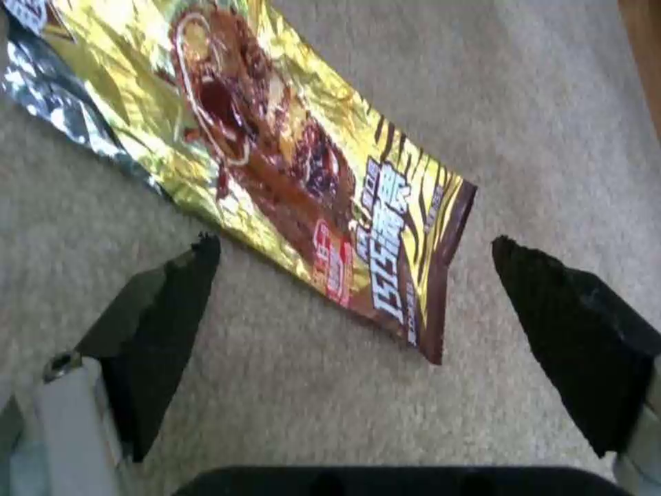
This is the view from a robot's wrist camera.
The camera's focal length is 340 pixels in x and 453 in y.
Estimate depth: the point at x=474, y=330.
7.4 inches
I'm wondering how far the point at x=195, y=302 is from the candy wrapper near x=288, y=158.
2.4 inches
Would the candy wrapper near x=288, y=158 be farther from the viewpoint than the point at x=550, y=56? (Y/N)
N
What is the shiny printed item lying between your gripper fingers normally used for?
It is normally used to hold a sweet treat and keep it sealed.
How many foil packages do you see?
Just one.
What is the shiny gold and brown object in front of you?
It is a packaged snack or ice cream in a foil wrapper.
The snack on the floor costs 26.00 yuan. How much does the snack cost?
26.00 yuan.
